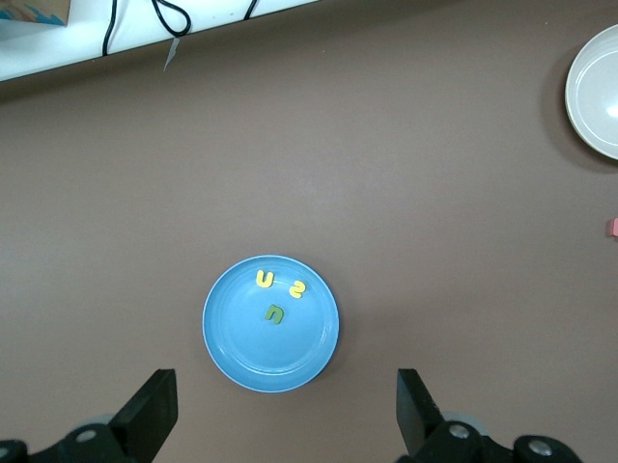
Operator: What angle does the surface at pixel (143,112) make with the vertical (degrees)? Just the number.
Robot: 90
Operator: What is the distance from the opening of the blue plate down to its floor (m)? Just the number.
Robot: 0.015
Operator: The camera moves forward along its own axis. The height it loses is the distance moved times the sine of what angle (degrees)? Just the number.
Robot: 86
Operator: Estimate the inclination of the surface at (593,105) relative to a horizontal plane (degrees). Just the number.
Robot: 1
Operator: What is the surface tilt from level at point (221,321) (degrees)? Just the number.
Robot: 18
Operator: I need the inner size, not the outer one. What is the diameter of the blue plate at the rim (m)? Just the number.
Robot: 0.187
